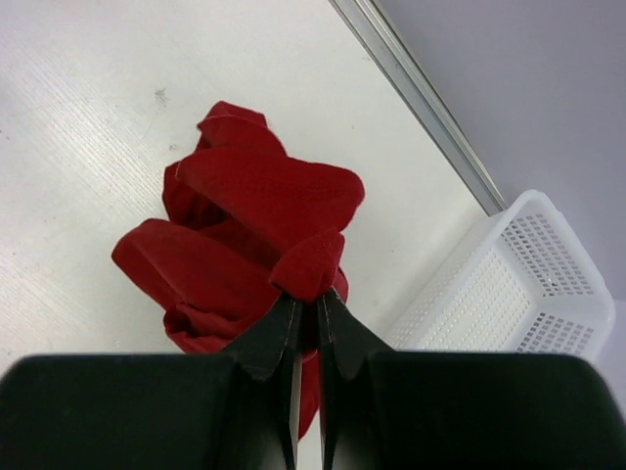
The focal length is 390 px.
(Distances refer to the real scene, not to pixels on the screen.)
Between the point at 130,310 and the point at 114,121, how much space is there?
0.668ft

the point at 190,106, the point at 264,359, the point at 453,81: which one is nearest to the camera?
the point at 264,359

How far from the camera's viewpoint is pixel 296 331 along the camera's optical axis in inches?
3.72

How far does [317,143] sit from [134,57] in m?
0.231

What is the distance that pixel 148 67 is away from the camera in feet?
1.390

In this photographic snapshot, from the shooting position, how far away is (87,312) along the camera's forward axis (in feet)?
1.304

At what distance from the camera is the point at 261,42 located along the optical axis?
473 millimetres

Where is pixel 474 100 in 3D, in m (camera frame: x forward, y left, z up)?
(0.527, -0.228, 0.183)

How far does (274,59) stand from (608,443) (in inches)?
20.12

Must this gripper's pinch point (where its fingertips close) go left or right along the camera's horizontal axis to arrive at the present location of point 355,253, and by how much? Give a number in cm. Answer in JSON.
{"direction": "right", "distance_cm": 6.2}

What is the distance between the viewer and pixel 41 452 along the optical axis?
29 millimetres

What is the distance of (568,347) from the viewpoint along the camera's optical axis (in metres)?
0.579

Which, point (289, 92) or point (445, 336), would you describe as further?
point (445, 336)

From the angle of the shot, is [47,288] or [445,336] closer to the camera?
[47,288]

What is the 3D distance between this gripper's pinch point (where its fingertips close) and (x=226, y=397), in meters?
0.116

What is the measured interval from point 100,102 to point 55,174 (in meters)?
0.089

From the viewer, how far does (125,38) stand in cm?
41.6

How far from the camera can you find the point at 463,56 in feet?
1.604

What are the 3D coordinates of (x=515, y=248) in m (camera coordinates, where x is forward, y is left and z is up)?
(0.604, -0.326, -0.023)

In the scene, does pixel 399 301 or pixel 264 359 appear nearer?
pixel 264 359

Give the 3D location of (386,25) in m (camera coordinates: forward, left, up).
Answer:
(0.531, -0.107, 0.288)

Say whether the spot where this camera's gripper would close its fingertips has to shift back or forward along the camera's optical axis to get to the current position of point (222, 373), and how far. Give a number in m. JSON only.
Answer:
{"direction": "back", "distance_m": 0.116}

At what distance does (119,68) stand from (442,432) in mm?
481

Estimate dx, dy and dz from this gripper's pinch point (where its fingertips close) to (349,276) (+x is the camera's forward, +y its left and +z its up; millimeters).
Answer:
(364, -53, -37)

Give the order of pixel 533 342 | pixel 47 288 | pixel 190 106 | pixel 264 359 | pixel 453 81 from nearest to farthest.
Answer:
pixel 264 359
pixel 47 288
pixel 190 106
pixel 453 81
pixel 533 342

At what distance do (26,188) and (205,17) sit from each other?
27.2 cm

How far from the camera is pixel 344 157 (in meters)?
0.514
